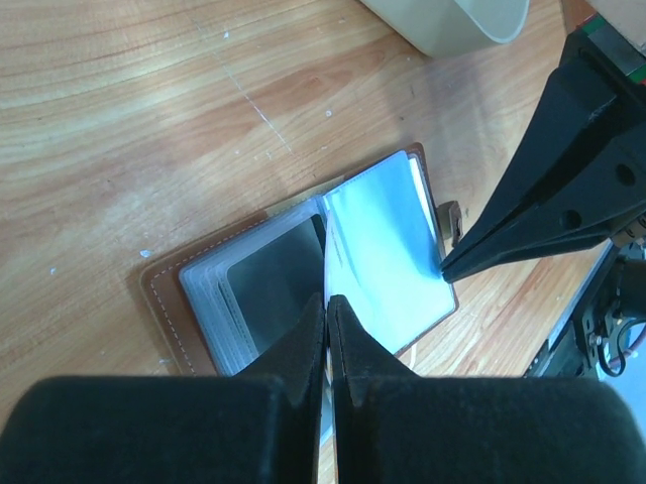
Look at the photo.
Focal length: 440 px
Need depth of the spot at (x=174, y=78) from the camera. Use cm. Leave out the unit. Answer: 15.8
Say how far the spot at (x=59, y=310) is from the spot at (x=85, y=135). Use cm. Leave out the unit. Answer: 5.6
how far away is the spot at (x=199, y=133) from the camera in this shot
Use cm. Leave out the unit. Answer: 16.5
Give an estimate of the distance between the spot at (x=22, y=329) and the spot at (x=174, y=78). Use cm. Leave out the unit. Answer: 9.7
